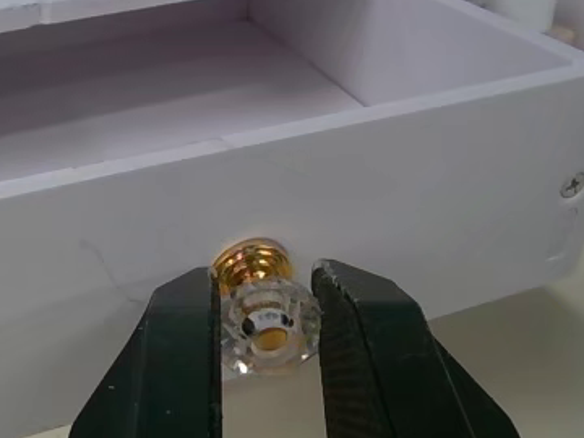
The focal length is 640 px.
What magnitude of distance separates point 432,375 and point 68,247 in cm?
5.0

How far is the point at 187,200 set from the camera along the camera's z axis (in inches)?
3.49

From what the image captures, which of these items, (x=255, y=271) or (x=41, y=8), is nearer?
(x=255, y=271)

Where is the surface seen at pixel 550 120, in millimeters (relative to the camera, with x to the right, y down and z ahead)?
(41, -16, 108)

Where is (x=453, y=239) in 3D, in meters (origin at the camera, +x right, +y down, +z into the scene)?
(0.028, 0.004, 0.115)

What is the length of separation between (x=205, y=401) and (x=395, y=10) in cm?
13.5

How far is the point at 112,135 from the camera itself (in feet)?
0.586

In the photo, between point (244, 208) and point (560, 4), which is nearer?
point (244, 208)

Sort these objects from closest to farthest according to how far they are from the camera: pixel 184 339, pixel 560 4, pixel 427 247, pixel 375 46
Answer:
pixel 184 339, pixel 427 247, pixel 375 46, pixel 560 4

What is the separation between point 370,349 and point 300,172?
3.2cm

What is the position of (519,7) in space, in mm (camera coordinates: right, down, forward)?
(83, -78, 248)

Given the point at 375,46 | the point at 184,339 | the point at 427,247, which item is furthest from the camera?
the point at 375,46

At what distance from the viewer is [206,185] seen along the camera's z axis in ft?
0.291

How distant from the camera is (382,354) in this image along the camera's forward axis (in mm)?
70

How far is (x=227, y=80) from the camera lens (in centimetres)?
21.0

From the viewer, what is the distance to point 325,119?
95 mm

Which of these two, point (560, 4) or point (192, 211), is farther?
point (560, 4)

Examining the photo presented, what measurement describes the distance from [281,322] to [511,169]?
0.158 feet

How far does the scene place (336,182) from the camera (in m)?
0.098

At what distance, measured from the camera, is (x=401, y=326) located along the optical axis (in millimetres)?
75

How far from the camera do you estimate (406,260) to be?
11.3 cm

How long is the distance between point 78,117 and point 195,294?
0.398 ft
